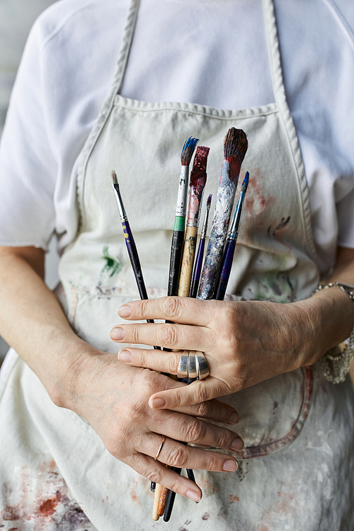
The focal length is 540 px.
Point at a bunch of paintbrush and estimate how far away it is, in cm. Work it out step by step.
Location: (176, 272)
Opposite edges: (156, 519), (190, 136)
Apparent size = √((190 − 156)² + (519 − 136)²) = 385 px
True size ≈ 31.3 cm
Depth = focal length × true size ÷ apparent size = 540 × 31.3 ÷ 385 = 43.9 cm
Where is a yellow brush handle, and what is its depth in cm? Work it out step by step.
Location: (187, 261)
Opposite edges: (183, 296), (192, 226)
Apparent size = √((192 − 183)² + (296 − 226)²) = 71 px
True size ≈ 5.7 cm
Depth = focal length × true size ÷ apparent size = 540 × 5.7 ÷ 71 = 43.4 cm
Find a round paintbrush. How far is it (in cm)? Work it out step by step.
Location: (223, 209)
Opposite edges: (204, 297), (238, 129)
Apparent size = √((238 − 204)² + (297 − 129)²) = 171 px
True size ≈ 13.9 cm
Depth = focal length × true size ÷ apparent size = 540 × 13.9 ÷ 171 = 43.9 cm
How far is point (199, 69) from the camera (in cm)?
52.0
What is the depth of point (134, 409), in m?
0.438
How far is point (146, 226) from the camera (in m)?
0.531
